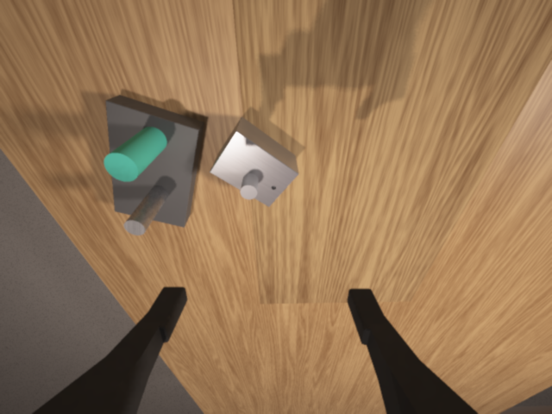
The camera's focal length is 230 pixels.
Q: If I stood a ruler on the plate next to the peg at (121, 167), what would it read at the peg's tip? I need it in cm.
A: 5.6 centimeters
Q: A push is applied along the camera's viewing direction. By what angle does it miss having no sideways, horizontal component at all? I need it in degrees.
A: 36 deg
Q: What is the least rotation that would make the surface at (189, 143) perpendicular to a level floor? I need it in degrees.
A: 90 deg
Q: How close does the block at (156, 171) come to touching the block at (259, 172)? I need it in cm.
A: 1.8 centimeters
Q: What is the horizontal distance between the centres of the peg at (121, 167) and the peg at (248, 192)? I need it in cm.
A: 9.2 centimeters
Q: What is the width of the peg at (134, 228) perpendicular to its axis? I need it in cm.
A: 1.7 centimeters
